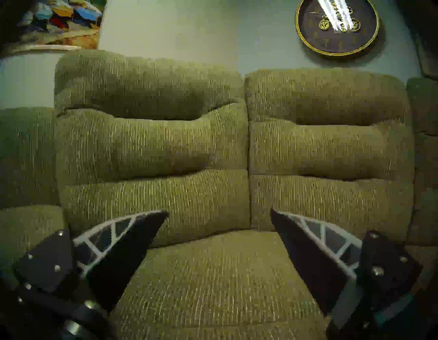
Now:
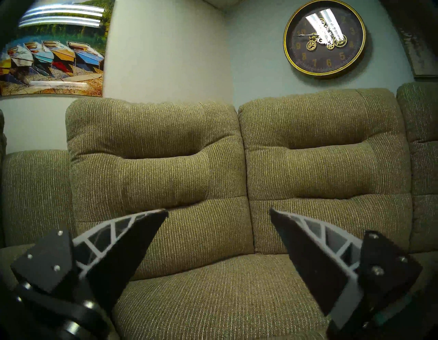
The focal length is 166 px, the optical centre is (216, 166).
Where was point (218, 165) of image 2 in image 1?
[220, 133]
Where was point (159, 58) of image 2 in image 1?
[161, 17]
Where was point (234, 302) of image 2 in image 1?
[234, 280]
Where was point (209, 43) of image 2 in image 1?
[216, 10]
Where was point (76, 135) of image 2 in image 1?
[64, 88]
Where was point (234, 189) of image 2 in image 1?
[235, 161]
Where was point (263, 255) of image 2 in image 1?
[260, 232]
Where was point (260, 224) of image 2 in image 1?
[259, 199]
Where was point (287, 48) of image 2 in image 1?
[298, 24]
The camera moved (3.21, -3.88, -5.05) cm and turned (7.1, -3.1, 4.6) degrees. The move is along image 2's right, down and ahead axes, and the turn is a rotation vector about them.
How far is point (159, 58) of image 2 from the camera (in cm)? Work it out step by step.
In image 1: (161, 17)
Lens distortion: too large to triangulate
Depth by eye ≈ 112.2 cm
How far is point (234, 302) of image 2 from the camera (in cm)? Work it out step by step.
In image 1: (234, 280)
Lens distortion: too large to triangulate
Depth by eye ≈ 33.5 cm
